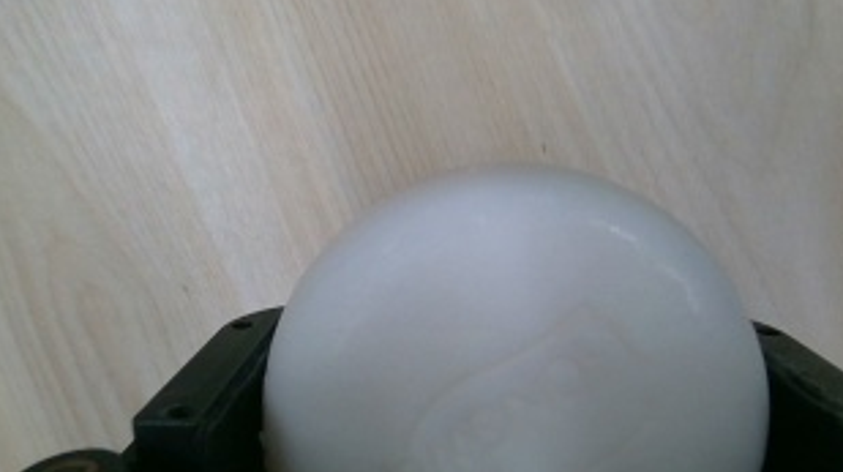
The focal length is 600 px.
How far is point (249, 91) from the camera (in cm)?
14.2
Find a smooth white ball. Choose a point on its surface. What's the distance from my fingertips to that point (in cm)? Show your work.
Where the fingertips would meet: at (482, 334), depth: about 11.2 cm
Smooth white ball: at (514, 402), depth: about 6.6 cm
Forward = object depth - fingertip depth = 6.6 - 11.2 = -4.6 cm
Right of the fingertips: about 0.0 cm
Down from the fingertips: about 0.5 cm
Total distance = sqrt(forward^2 + right^2 + down^2) = sqrt((-4.6)^2 + 0.0^2 + 0.5^2) = 4.6 cm
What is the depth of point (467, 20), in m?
0.14
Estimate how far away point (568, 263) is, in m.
0.07
